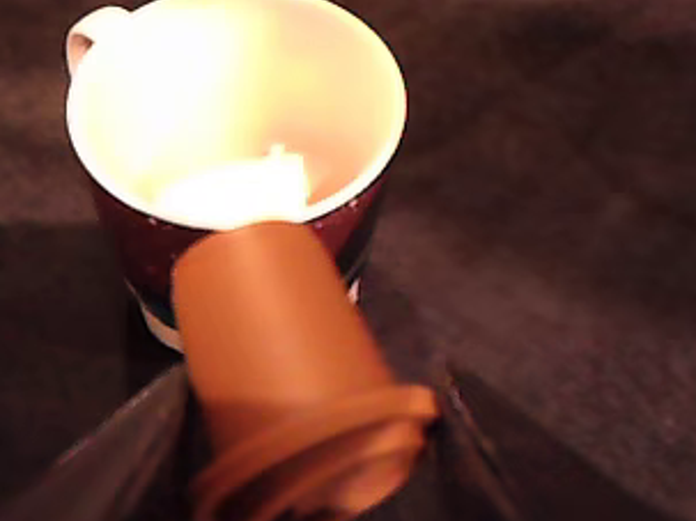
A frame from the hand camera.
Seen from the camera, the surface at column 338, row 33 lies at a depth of 26.7 cm.
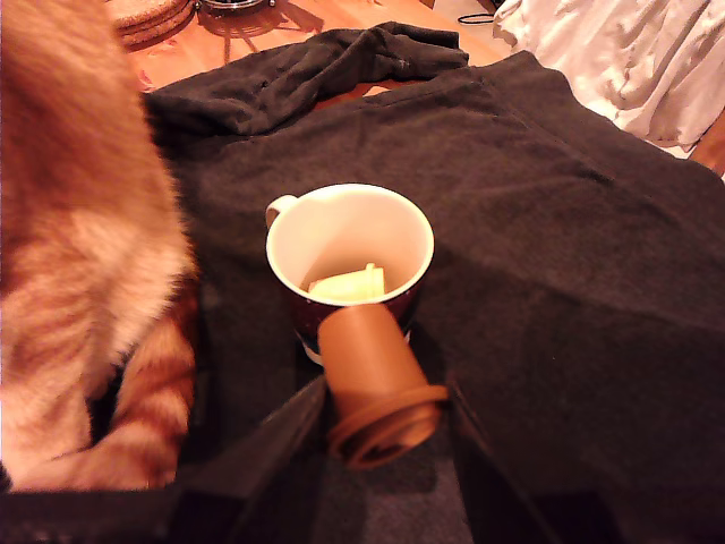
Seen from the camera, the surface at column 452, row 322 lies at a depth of 31.0 cm.
